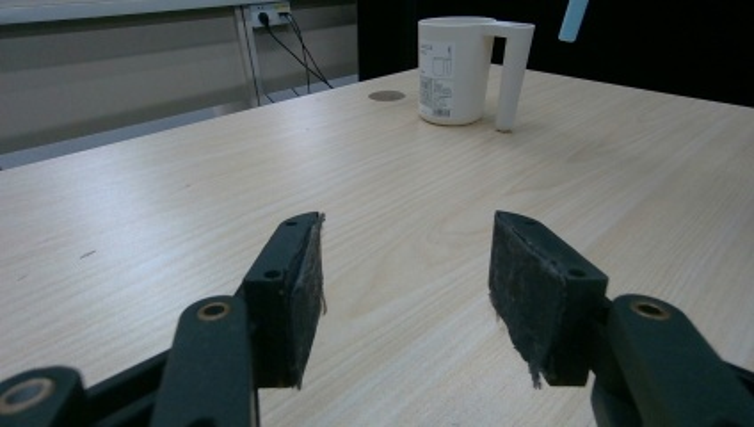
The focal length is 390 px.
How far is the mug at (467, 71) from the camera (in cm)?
36.8
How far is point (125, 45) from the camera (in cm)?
122.3
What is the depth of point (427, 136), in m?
0.385
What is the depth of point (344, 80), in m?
1.825
